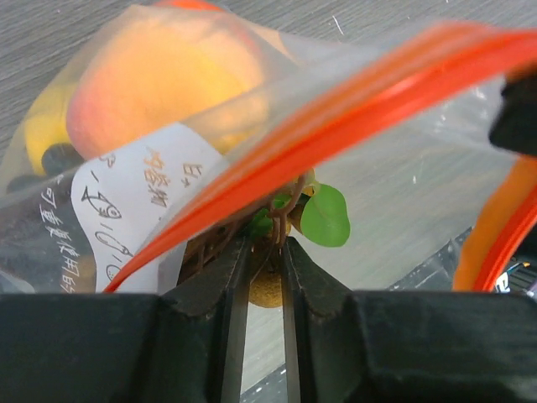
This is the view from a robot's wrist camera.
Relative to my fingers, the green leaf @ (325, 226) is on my right.
